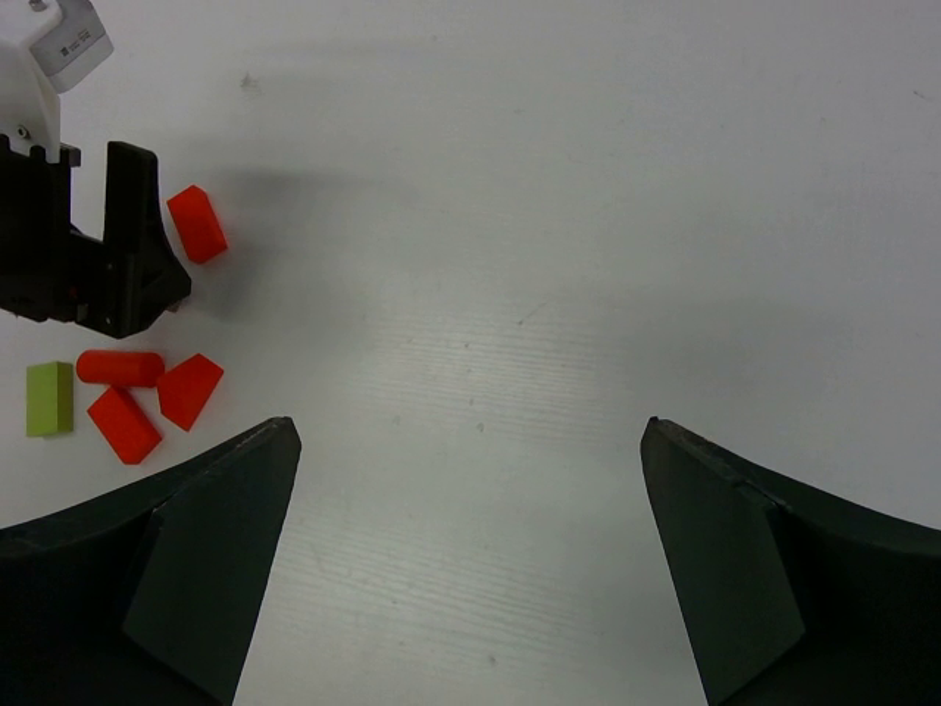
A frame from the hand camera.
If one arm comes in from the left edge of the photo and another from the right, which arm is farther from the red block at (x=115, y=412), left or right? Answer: right
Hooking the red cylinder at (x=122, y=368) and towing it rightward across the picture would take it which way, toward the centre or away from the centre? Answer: toward the centre
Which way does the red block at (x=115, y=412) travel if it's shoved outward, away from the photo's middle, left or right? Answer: left
